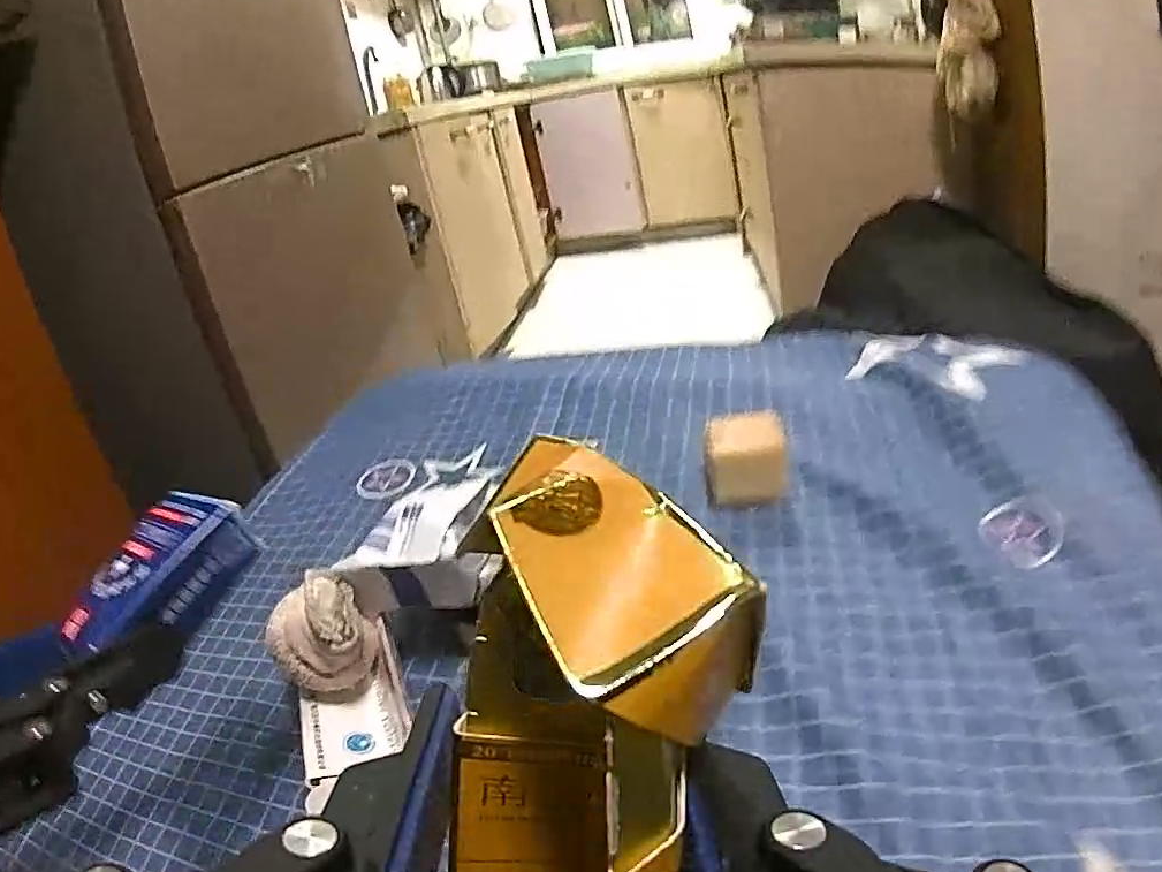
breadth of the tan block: 4.2 centimeters
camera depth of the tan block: 34.7 centimeters
